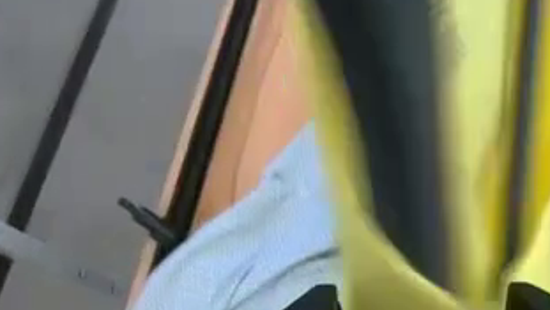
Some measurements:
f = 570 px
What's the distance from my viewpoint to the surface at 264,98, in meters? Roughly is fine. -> 0.7
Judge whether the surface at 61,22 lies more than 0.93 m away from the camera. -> yes
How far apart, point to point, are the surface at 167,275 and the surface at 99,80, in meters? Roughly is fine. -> 1.5
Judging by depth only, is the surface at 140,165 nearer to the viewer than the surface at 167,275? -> no
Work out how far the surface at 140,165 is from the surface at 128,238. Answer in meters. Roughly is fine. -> 0.2
